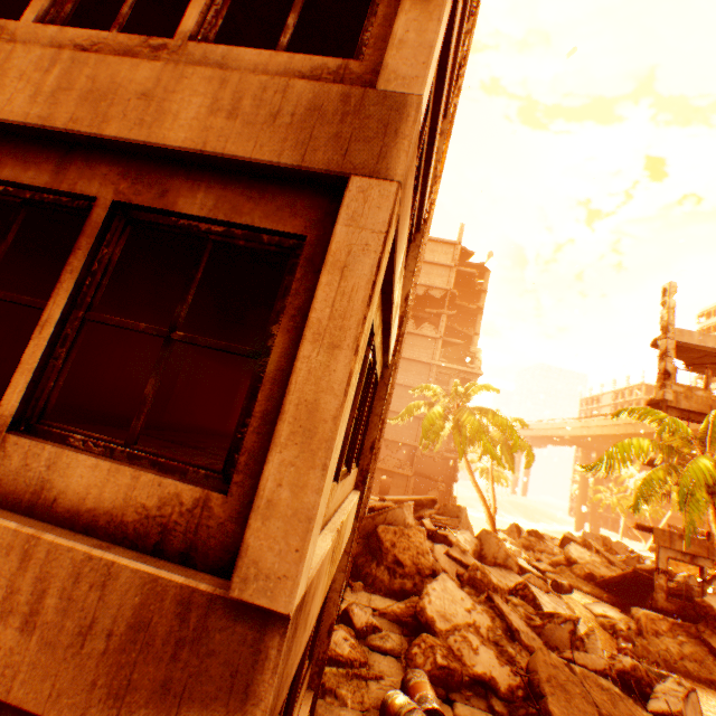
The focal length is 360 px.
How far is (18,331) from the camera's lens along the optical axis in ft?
26.9

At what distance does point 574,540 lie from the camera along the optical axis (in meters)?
23.9

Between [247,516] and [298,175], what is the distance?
2.03 m

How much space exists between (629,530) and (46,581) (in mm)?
101969

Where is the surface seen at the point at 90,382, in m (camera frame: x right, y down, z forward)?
(-7.10, 0.64, 9.49)

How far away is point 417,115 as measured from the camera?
2246mm

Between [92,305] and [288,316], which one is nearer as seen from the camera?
[288,316]

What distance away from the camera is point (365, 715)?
20.2 feet

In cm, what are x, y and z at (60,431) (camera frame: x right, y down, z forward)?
(-174, 43, 210)

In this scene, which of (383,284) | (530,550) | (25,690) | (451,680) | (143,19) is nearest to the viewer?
(25,690)

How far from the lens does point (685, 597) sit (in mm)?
14992

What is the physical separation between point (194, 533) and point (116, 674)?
2.01ft

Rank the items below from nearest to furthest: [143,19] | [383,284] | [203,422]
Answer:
[383,284], [143,19], [203,422]

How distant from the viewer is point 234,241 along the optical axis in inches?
93.0

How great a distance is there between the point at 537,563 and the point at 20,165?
23777 millimetres

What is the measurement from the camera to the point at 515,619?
923 centimetres

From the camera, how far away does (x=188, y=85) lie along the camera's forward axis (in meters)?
2.44

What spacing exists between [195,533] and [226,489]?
0.25 m

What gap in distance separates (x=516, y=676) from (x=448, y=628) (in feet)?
5.12

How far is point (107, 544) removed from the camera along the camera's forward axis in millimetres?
1833

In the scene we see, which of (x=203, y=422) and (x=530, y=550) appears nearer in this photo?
(x=203, y=422)

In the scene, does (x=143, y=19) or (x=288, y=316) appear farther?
(x=143, y=19)

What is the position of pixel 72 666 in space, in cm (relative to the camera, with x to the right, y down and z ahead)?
(-130, 140, 162)
